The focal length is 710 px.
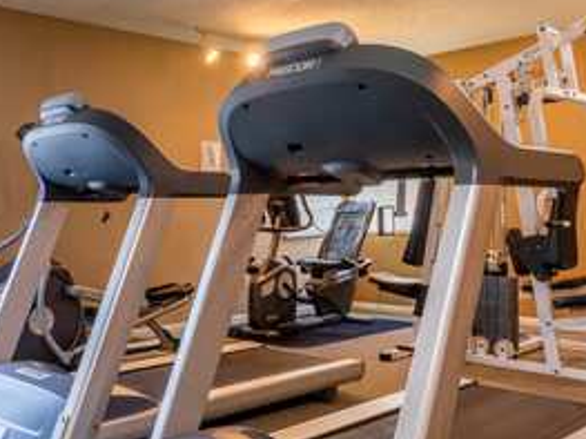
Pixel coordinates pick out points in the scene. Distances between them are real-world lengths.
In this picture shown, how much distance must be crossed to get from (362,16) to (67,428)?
4.18 metres

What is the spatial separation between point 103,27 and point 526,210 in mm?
3340

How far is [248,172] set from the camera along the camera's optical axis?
7.80ft

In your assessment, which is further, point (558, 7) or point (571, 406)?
point (558, 7)

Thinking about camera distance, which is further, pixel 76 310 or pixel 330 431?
pixel 76 310

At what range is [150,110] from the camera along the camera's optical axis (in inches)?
231

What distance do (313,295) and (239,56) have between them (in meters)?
2.29

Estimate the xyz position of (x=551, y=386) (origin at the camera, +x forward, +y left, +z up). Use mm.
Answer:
(4435, -1418, -954)

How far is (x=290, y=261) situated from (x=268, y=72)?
4.13 meters

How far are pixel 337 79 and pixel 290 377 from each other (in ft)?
7.07

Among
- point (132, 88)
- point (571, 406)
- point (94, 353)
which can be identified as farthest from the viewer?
point (132, 88)

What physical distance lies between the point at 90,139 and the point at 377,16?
11.8ft

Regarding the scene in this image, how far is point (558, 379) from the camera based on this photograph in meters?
4.56

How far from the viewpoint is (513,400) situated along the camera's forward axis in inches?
132

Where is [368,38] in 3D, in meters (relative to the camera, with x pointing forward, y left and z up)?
(6.40, -0.60, 1.55)

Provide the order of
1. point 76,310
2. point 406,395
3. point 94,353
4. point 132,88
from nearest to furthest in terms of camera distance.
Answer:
point 406,395 → point 94,353 → point 76,310 → point 132,88

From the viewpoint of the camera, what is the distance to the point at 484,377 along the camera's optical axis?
15.2ft

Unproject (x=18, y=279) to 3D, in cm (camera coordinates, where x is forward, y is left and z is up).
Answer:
(324, 132, -29)

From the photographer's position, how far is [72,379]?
288 cm

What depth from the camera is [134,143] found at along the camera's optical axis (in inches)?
106

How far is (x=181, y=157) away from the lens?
614 centimetres

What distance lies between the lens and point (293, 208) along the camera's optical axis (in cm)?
592

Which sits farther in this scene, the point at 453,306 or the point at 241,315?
the point at 241,315
